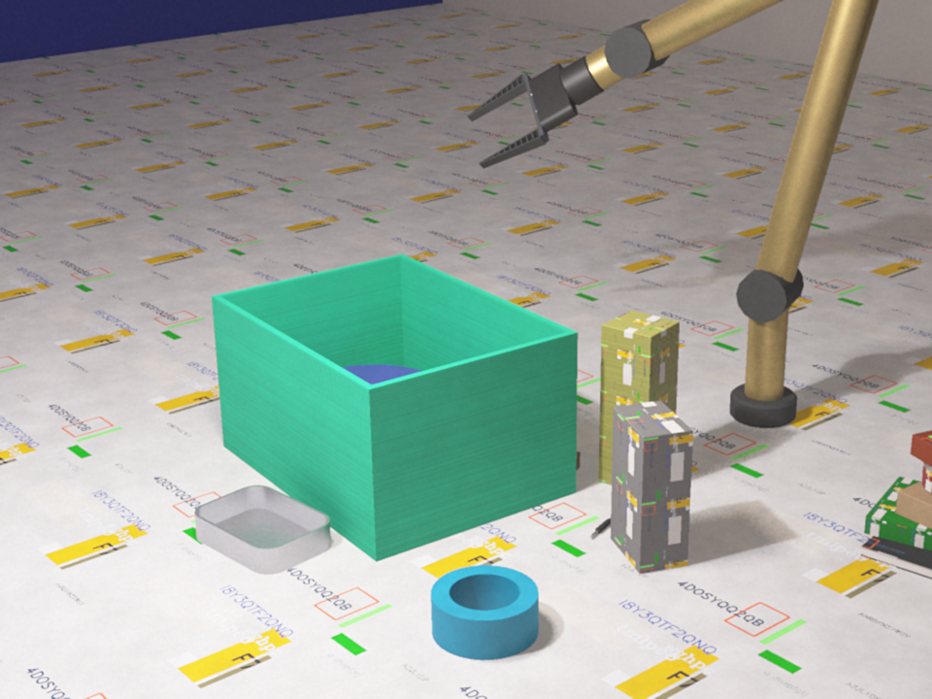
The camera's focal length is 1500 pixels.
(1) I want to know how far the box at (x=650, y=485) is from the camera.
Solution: 1.69 m
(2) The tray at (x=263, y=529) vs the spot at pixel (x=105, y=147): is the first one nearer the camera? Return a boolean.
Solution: true
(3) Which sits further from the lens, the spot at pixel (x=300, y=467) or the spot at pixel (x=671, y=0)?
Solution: the spot at pixel (x=671, y=0)
